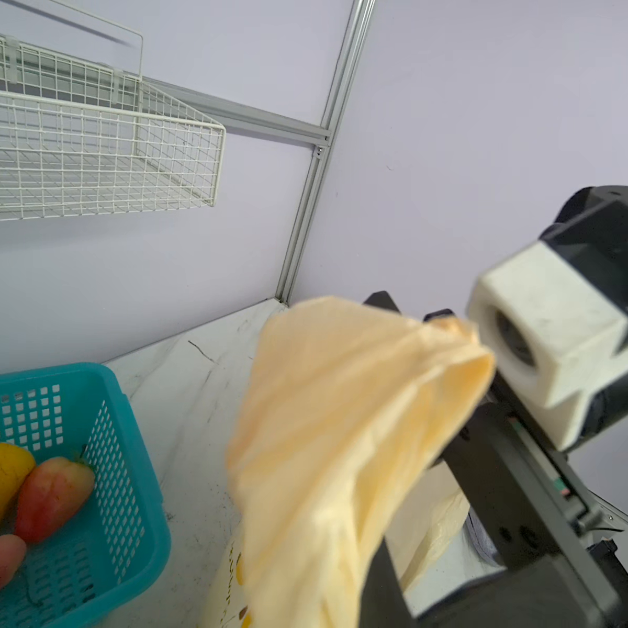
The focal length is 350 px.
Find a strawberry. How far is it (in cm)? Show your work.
Pixel: (59, 485)
Endpoints: (28, 476), (70, 518)
Span in pixels = √((70 − 28)² + (518 − 476)²) = 59 px
Real span ≈ 5.8 cm
Depth = focal length × real span ÷ span in pixels = 350 × 5.8 ÷ 59 = 34.4 cm
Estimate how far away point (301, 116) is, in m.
0.707
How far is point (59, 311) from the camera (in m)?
0.490
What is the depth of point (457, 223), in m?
0.723
